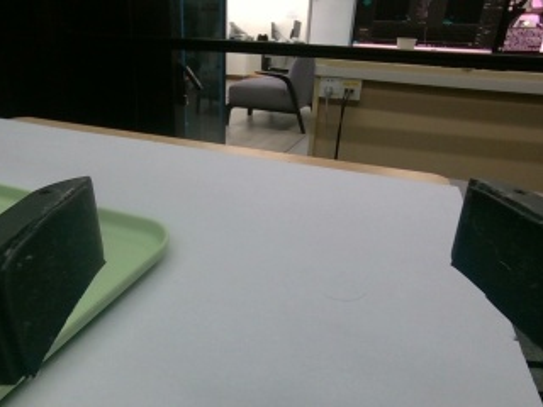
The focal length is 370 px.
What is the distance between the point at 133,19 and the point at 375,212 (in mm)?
1301

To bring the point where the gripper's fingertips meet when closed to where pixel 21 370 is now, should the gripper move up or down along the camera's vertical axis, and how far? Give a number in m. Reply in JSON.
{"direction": "down", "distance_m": 0.022}

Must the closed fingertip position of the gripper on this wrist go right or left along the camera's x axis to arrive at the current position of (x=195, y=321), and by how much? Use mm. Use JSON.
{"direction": "left", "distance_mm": 48}

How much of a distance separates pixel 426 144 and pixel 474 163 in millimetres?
199

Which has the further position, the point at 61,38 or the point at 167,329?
the point at 61,38

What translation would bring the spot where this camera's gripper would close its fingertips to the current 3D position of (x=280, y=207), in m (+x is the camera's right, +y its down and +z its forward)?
(0.004, -0.002, 0.240)

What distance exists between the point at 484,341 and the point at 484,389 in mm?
34

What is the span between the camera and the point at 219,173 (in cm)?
43.2

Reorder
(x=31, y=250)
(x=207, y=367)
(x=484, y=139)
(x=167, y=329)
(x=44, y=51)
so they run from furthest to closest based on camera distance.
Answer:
(x=484, y=139) → (x=44, y=51) → (x=167, y=329) → (x=207, y=367) → (x=31, y=250)

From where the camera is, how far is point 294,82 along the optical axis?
221.1 centimetres

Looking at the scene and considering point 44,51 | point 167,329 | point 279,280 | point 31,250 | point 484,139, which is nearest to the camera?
point 31,250

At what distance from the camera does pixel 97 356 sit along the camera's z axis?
0.599 feet

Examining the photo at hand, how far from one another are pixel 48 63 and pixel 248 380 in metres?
1.23

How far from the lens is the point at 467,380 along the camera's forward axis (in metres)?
0.18

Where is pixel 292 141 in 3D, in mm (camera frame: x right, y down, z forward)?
(139, -414, 2477)

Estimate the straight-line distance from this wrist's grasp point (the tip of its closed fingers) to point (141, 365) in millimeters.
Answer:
121

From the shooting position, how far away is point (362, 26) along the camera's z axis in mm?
2577

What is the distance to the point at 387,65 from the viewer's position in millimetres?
1376

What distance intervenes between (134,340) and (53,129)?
523 millimetres

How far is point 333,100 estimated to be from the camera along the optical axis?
150.3 centimetres

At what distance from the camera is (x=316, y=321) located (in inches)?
8.42

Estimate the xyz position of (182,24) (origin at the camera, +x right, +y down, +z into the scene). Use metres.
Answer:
(-0.340, -0.682, 1.386)

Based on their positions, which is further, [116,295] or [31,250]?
[116,295]

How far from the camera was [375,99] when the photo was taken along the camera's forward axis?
1.46m

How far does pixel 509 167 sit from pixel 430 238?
4.632ft

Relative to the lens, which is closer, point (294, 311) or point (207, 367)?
point (207, 367)

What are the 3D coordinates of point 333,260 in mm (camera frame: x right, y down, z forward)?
(45, 42, 272)
